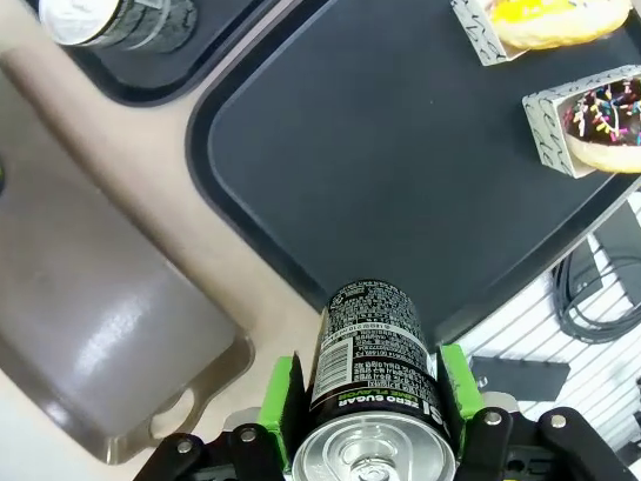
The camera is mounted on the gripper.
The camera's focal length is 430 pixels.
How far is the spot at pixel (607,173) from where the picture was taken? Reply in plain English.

0.294 meters from the camera.

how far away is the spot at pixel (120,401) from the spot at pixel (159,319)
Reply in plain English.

Somewhere around 0.115 meters.

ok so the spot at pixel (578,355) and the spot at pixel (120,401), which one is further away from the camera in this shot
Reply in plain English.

The spot at pixel (578,355) is deeper.

